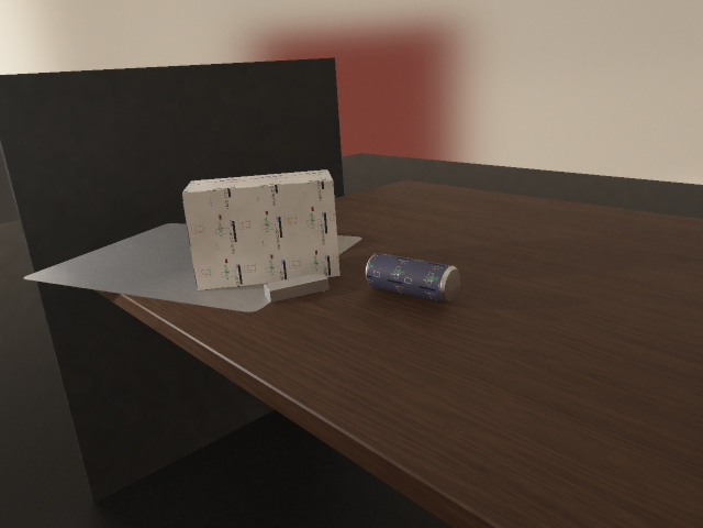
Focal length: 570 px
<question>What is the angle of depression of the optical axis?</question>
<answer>roughly 19°</answer>
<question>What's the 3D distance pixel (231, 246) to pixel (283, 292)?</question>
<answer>roughly 4.7 inches</answer>
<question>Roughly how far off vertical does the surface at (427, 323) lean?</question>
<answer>roughly 90°</answer>
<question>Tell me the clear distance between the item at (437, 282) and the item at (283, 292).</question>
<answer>roughly 2.3 inches</answer>
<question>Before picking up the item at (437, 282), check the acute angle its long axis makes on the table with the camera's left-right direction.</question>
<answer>roughly 38°</answer>
